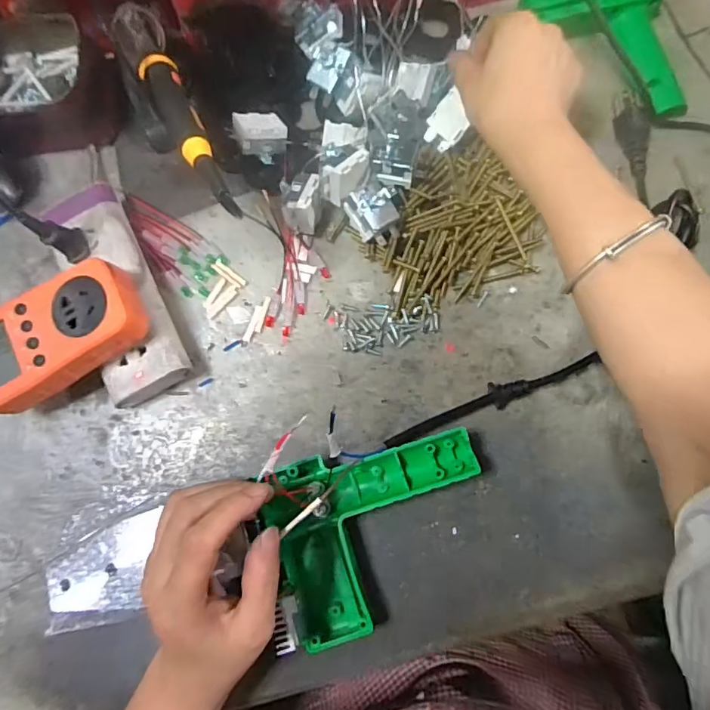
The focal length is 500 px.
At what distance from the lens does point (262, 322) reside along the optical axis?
398 millimetres

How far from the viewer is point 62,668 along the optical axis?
0.344 metres

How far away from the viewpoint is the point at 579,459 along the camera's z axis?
36.4 centimetres

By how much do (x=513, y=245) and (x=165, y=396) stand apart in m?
0.299

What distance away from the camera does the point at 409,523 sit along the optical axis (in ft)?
1.189

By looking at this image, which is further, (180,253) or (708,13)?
(708,13)

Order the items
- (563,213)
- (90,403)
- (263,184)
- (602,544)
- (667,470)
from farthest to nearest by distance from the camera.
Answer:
(263,184) → (90,403) → (602,544) → (563,213) → (667,470)

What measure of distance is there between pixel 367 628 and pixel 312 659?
5.5 centimetres

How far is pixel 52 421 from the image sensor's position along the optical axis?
38.6 cm

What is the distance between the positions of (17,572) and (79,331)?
0.599 feet

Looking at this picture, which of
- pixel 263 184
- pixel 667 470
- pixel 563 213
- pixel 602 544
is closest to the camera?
pixel 667 470

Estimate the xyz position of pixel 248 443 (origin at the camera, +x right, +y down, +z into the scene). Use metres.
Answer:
(-0.080, 0.067, 0.379)

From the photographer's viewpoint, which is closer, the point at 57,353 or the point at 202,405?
the point at 57,353

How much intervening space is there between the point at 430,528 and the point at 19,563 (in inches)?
11.73

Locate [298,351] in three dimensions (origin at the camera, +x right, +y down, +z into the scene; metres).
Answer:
(-0.044, -0.003, 0.393)

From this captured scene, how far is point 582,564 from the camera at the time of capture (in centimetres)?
35.0

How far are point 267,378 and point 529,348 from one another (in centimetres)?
20.6

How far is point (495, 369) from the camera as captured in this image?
38.3 cm

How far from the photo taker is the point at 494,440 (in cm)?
36.9

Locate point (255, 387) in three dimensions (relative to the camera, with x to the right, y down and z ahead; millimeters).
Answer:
(-77, 26, 389)

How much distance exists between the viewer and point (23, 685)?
0.340 metres

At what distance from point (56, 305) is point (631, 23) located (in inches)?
20.28

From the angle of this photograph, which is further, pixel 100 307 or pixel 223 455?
pixel 223 455
